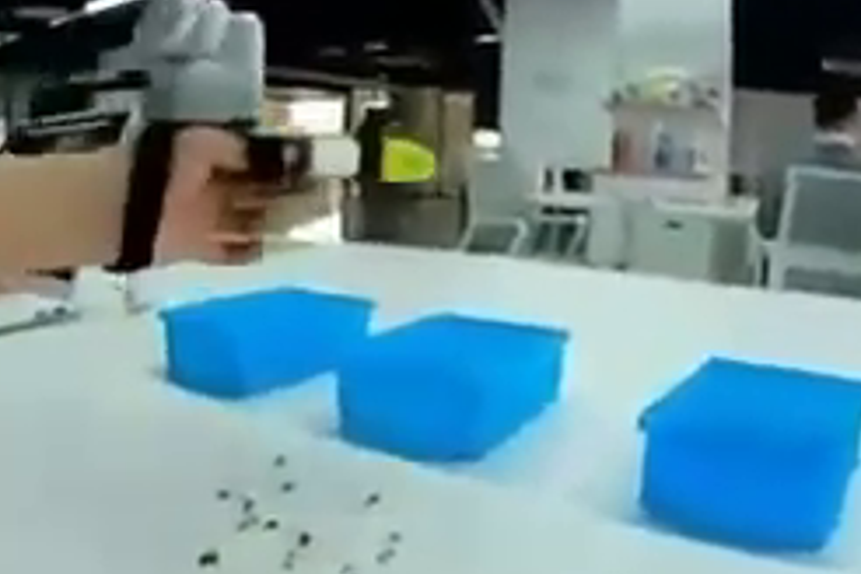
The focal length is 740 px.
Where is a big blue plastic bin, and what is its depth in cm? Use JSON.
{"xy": [274, 337], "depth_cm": 57.7}
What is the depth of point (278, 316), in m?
0.708
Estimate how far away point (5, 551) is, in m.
0.303
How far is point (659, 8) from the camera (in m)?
4.064
